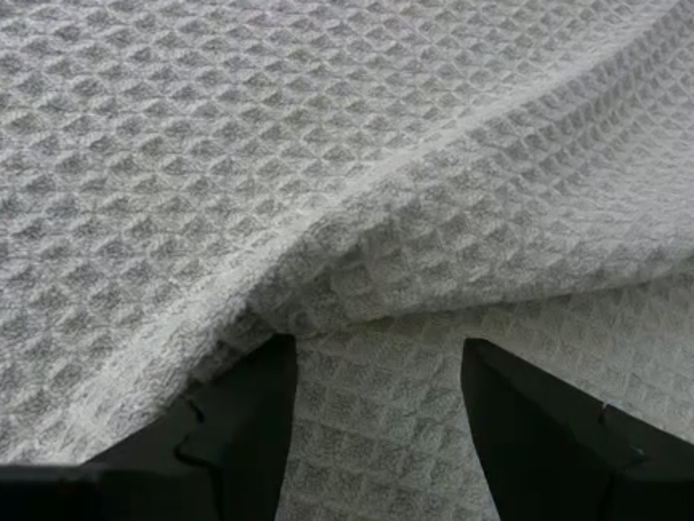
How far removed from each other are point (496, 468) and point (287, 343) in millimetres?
44

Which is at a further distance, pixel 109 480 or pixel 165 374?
pixel 165 374

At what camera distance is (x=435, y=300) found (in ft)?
0.386

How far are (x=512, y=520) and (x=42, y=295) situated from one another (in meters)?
0.093

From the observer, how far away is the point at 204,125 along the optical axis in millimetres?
119

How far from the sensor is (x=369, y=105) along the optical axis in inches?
5.34

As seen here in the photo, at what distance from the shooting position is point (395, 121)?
5.34 inches

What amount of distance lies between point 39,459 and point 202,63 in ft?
0.300

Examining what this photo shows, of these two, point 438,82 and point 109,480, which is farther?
point 438,82

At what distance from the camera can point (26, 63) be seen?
11.0 centimetres

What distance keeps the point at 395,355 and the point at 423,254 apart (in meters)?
0.024

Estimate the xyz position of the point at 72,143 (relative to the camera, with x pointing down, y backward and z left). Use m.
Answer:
(-0.025, -0.108, 0.058)

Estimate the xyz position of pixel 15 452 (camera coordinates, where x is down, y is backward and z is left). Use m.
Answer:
(0.034, -0.088, 0.058)

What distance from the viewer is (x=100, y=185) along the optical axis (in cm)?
10.7

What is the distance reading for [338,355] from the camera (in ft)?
0.376

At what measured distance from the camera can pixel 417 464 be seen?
114 mm

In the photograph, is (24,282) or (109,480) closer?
(109,480)

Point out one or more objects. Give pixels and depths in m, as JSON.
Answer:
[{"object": "grey towel", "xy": [303, 157], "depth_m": 0.124}]
